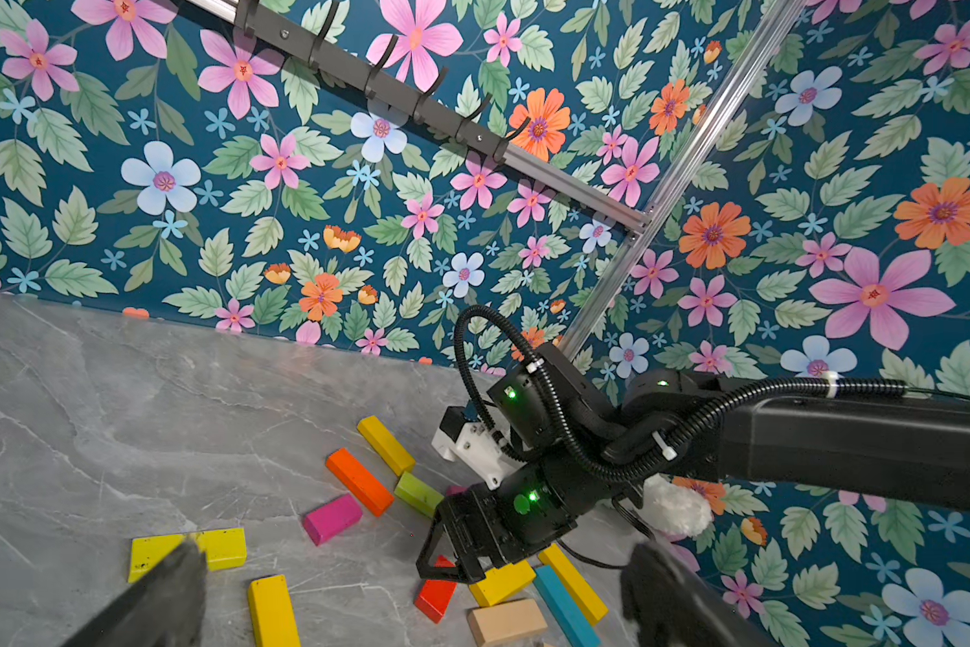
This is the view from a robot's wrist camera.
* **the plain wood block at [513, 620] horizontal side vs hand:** right
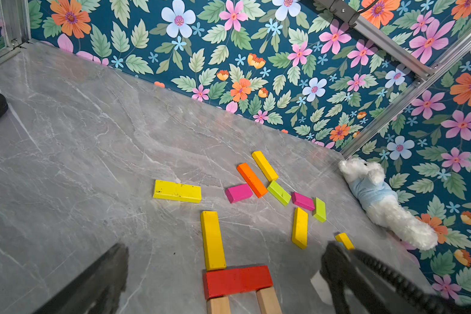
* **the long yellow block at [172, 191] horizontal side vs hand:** left
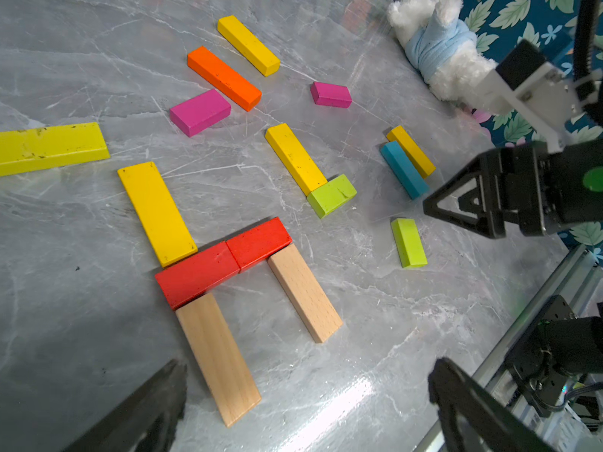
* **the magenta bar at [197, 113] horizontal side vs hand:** left
